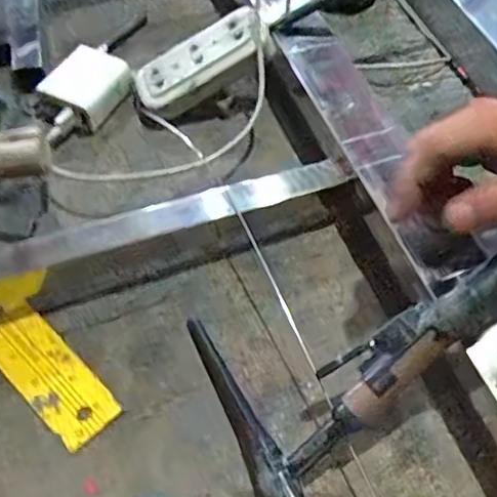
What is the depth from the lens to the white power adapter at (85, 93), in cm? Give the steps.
Opposite edges: (124, 60), (76, 115)
Real size across the view ~ 6.1 cm
Apparent size = sqrt((124 - 76)**2 + (115 - 60)**2) = 73 px
Focal length ~ 580 px
Distance = focal length * real size / apparent size = 580 * 6.1 / 73 = 48.5 cm
